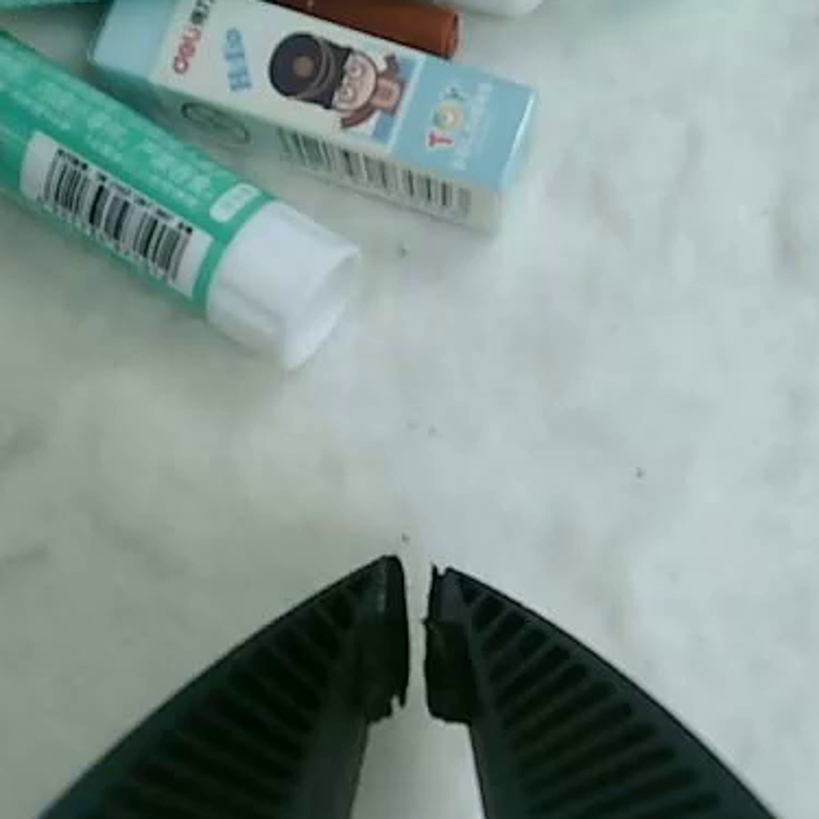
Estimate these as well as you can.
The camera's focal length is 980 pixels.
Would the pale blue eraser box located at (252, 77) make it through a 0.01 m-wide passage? No.
